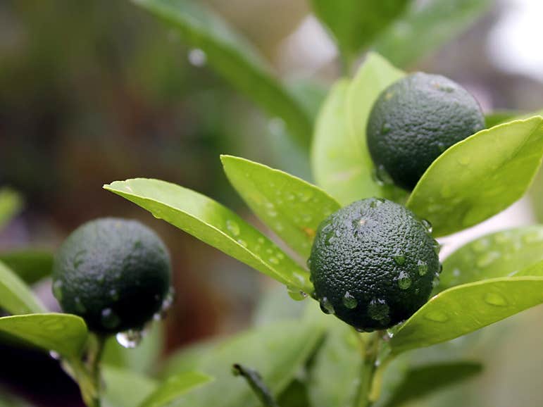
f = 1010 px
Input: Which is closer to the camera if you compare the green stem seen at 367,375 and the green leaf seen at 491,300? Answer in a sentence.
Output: The nearer one is the green leaf.
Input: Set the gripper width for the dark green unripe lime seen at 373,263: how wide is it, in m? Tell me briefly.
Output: 0.029 m wide.
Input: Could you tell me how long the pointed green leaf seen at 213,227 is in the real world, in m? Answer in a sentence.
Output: I make the pointed green leaf seen at 213,227 about 0.050 m.
